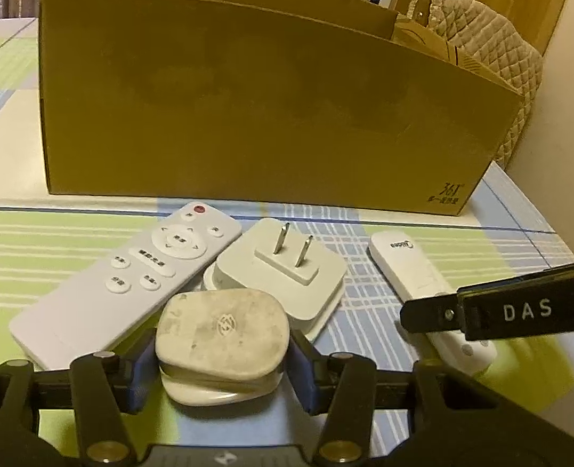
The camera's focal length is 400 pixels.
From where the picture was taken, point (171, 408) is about 15cm away.
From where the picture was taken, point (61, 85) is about 17cm away.
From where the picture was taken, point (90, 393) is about 7cm away.
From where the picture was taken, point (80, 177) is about 22cm away.
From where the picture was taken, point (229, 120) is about 22cm away.
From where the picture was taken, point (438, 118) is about 26cm away.
